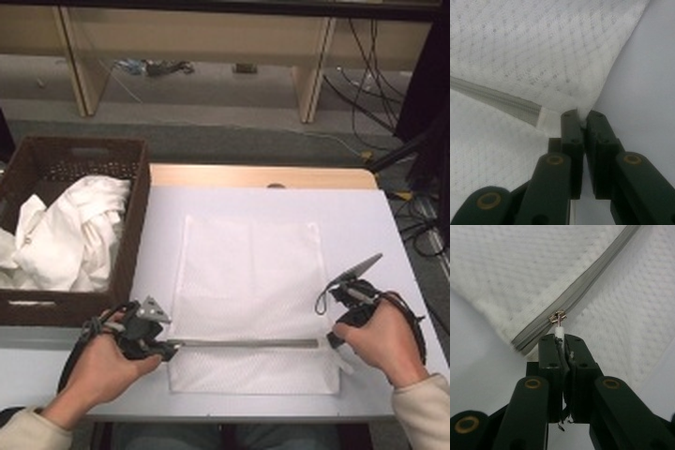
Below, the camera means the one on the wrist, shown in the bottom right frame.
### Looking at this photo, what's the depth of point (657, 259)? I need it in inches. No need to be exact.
Around 7 in.

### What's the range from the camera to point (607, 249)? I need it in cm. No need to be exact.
Estimated at 17 cm.

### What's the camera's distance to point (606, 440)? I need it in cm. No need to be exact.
Roughly 7 cm from the viewpoint.

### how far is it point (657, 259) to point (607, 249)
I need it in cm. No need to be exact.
4 cm or so.

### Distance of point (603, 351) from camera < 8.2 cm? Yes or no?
no

